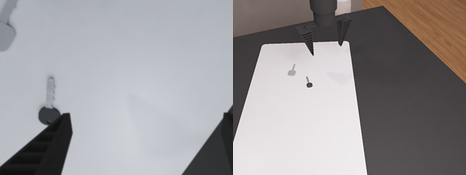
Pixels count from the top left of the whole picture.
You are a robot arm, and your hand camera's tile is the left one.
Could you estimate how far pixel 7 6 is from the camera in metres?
0.241

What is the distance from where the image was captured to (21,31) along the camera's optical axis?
25.3 cm

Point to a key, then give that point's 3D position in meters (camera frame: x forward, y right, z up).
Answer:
(0, 26), at (0.250, -0.090, 0.049)

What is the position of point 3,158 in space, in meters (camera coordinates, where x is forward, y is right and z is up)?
(0.325, -0.112, -0.071)

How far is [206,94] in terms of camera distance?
265 millimetres

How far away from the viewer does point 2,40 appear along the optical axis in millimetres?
256

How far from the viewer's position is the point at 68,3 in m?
0.237

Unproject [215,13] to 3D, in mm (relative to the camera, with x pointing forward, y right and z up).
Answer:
(228, 78, 58)

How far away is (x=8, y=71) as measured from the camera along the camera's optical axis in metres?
0.273

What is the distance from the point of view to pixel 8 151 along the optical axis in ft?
1.048

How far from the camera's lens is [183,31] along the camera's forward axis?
0.238 meters
